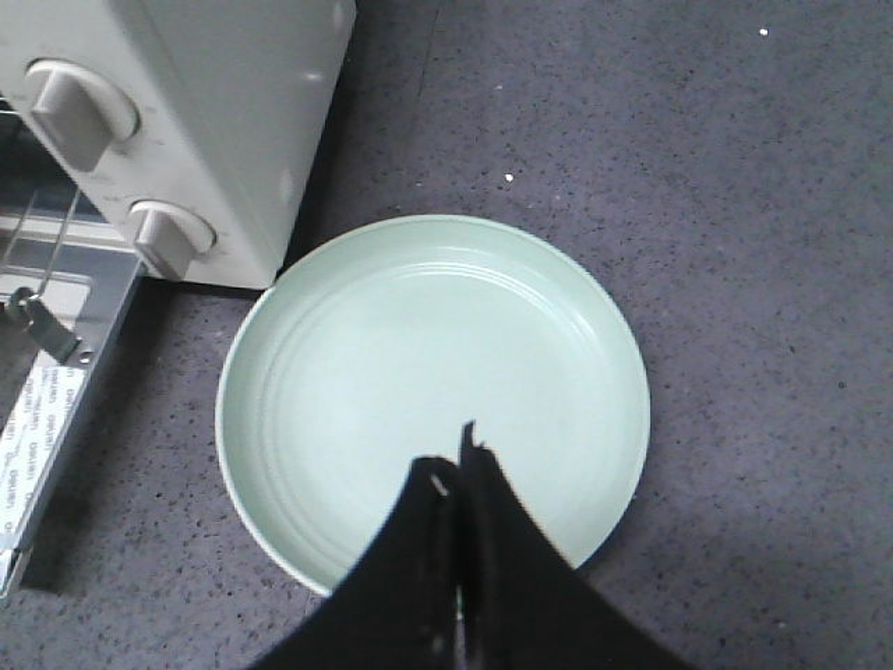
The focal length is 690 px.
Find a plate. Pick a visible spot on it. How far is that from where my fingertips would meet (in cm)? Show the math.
Where the fingertips would meet: pixel (459, 507), depth ~ 11.7 cm
Plate: pixel (420, 327), depth ~ 35.5 cm
Ahead = object depth - fingertip depth = 35.5 - 11.7 = 23.8 cm
Right of the fingertips ~ -1.4 cm
Down from the fingertips ~ -2.8 cm
Total distance = sqrt(ahead**2 + right**2 + down**2) = sqrt(23.8**2 + (-1.4)**2 + (-2.8)**2) = 24.0 cm
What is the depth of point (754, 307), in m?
0.357
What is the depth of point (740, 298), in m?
0.361
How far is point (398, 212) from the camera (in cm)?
39.5
